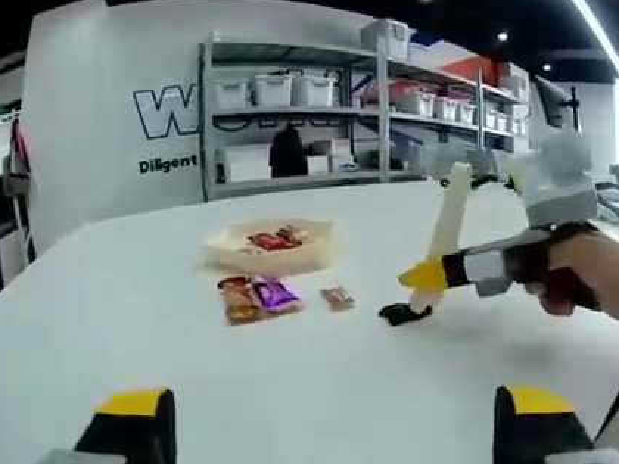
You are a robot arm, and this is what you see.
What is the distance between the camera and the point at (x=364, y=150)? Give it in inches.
118.8 in
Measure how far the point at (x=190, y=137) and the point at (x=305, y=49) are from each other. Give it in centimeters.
120.2 cm
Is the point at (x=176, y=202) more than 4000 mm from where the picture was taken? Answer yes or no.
no
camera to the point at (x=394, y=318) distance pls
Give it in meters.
0.275 m
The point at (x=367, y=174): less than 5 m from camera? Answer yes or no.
yes
